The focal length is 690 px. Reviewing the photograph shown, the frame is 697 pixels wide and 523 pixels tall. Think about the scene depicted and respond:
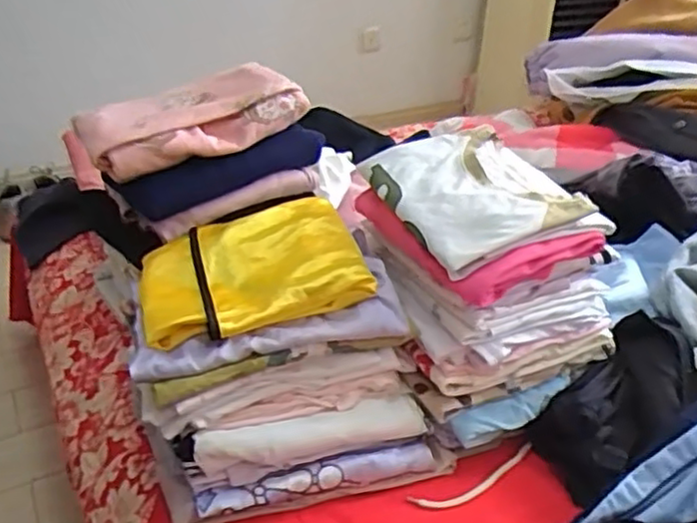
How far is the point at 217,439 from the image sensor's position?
2.115 feet

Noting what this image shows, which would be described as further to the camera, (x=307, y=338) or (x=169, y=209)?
(x=169, y=209)

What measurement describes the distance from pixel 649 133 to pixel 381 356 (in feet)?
2.84

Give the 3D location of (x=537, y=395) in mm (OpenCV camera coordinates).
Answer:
(209, 149, 761)

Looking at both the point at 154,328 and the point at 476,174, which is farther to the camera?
the point at 476,174

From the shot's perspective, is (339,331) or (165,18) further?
(165,18)

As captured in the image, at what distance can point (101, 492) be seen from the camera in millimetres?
758

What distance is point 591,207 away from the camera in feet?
2.29

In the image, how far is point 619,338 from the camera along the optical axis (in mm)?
851

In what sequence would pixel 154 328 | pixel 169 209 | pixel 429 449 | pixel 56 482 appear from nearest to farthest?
pixel 154 328
pixel 429 449
pixel 169 209
pixel 56 482

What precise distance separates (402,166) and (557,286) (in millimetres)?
213

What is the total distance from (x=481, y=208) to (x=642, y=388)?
28.6 centimetres

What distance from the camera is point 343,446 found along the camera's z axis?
69.1 cm

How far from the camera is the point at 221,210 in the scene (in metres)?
0.84

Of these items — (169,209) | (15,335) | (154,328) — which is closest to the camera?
(154,328)

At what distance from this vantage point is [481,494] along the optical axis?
0.72 m

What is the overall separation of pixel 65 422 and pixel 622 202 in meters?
0.95

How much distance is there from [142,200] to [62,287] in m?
0.36

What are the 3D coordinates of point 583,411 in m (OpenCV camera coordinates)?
(0.252, 0.161, 0.738)

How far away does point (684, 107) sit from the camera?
1.28 meters

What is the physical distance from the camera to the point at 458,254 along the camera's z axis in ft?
2.17

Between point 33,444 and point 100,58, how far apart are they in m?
0.88

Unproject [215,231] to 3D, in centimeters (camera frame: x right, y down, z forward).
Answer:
(-14.5, -3.3, 74.7)
